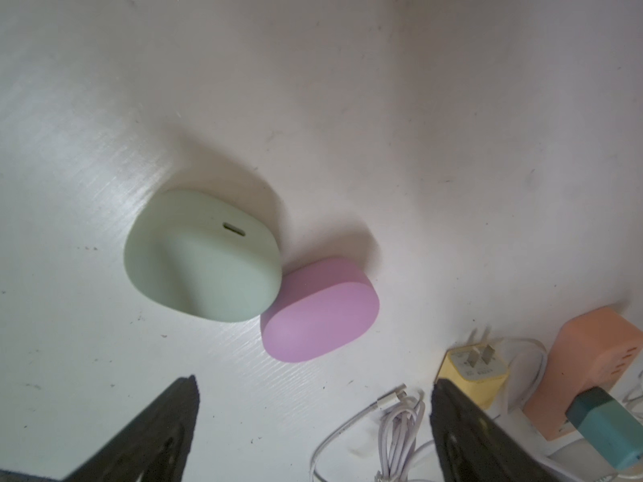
Give the yellow charger's coordinates in the camera frame, in centimetres, with axes x forward, y left, z up. Answer: (20.0, -12.0, -9.0)
